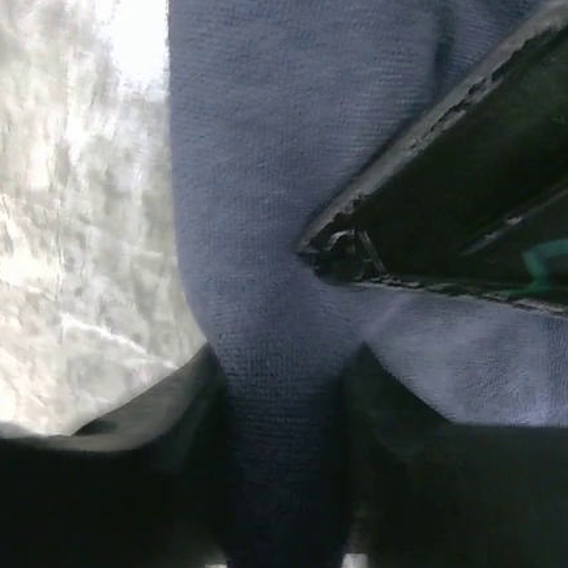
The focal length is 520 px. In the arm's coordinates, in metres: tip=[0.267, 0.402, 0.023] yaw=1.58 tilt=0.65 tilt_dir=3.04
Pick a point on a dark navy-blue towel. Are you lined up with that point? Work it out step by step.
Dark navy-blue towel: pixel (303, 59)
Going straight down, the gripper lands at: (291, 332)
Error right in the image ≈ 0.002 m
Error up in the image ≈ 0.071 m
Image right, in the arm's axes = (cos(yaw), sin(yaw)) = (cos(1.58), sin(1.58)) = (-0.009, 1.000)
Image up, in the arm's axes = (-sin(yaw), cos(yaw)) = (-1.000, -0.009)
Move = error right × image right + error up × image up = 0.002 × (-0.009, 1.000) + 0.071 × (-1.000, -0.009) = (-0.071, 0.001) m
Target = tip + move = (0.267, 0.402) + (-0.071, 0.001) = (0.196, 0.403) m
Length of the move = √((-0.071)² + 0.001²) = 0.071 m
Lined up (within 0.02 m)? 0.071 ≥ 0.02, so no
